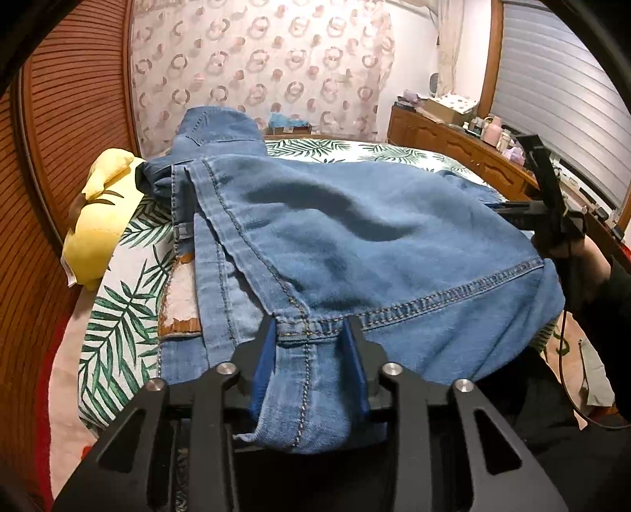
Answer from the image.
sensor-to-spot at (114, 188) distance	42.2 centimetres
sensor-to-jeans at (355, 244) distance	14.6 centimetres
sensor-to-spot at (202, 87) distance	147.2 centimetres
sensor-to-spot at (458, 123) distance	144.5 centimetres
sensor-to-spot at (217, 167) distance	17.2 centimetres
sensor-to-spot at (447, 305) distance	12.5 centimetres
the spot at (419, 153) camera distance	50.8 centimetres
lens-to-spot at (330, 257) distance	13.5 centimetres
